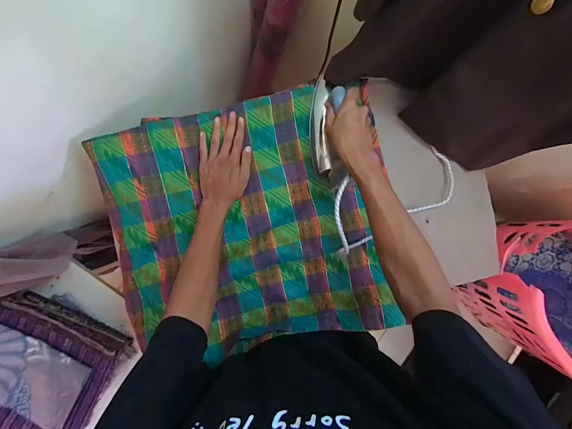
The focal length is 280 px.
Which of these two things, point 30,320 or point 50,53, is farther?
point 30,320

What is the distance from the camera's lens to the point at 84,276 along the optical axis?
68.0 centimetres

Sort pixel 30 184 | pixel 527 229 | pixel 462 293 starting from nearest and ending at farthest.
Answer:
1. pixel 30 184
2. pixel 527 229
3. pixel 462 293

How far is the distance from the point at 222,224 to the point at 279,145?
20.3cm

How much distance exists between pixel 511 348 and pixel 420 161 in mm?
856

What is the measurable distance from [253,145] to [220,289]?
30.1 cm

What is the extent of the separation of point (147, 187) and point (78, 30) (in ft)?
0.88

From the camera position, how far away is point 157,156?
0.53 meters

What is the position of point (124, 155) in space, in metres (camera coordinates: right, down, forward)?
(-0.299, -0.109, 0.516)

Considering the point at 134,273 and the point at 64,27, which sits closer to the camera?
the point at 64,27

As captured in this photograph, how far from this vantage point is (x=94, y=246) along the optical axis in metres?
0.70

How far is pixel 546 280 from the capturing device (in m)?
0.78

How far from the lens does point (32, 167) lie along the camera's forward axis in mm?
479

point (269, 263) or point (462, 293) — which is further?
point (462, 293)

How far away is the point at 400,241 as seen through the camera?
390 mm

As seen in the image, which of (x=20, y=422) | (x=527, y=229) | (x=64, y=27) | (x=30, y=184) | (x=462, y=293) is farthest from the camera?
(x=462, y=293)

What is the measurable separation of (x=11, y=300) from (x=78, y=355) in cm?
19.2

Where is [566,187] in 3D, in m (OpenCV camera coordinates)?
(0.729, -0.071, 0.728)

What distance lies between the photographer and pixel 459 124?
0.54 metres

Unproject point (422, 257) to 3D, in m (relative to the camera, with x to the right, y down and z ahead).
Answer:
(0.183, 0.058, 0.376)

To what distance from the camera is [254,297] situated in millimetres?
575

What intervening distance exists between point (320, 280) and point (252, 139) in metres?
0.33

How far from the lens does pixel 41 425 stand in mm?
549
